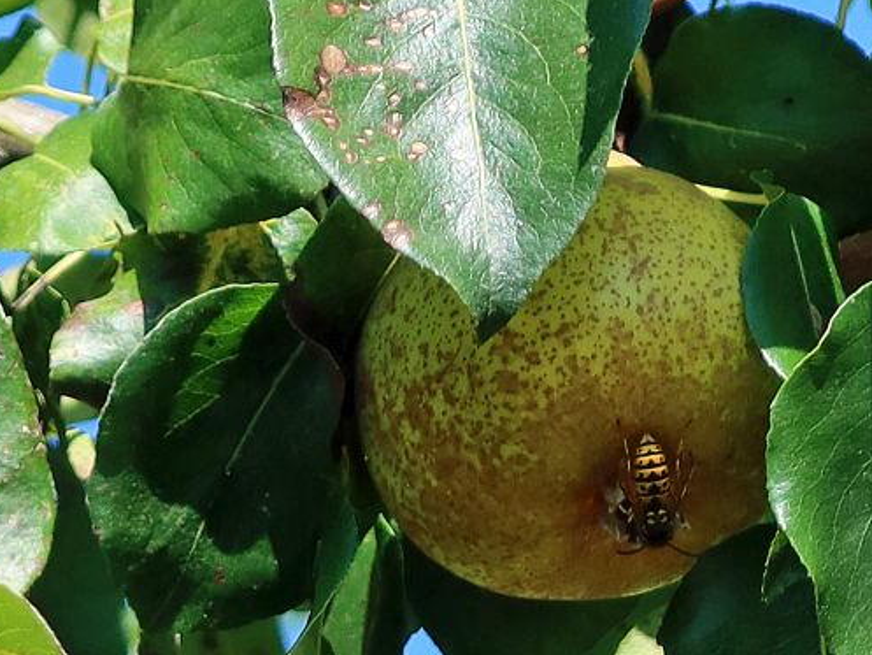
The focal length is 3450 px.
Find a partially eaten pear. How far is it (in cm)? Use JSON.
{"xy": [576, 406], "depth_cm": 38.7}
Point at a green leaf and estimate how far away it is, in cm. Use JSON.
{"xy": [460, 53], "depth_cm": 36.9}
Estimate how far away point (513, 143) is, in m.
0.361
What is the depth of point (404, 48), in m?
0.369
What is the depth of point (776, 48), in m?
0.415
